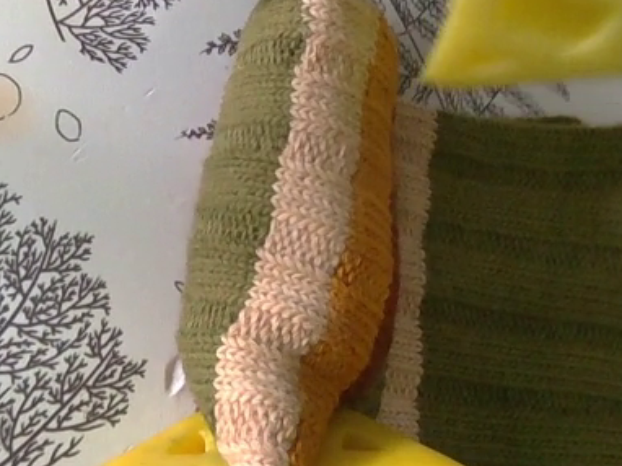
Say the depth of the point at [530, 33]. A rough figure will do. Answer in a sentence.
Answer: The point at [530, 33] sits about 7 cm away.
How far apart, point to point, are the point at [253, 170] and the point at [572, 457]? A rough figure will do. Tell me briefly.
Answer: Roughly 8 cm in a straight line.
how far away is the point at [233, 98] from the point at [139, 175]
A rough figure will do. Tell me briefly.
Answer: 3 cm
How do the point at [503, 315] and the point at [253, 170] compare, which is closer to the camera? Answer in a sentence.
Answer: That's the point at [253, 170].
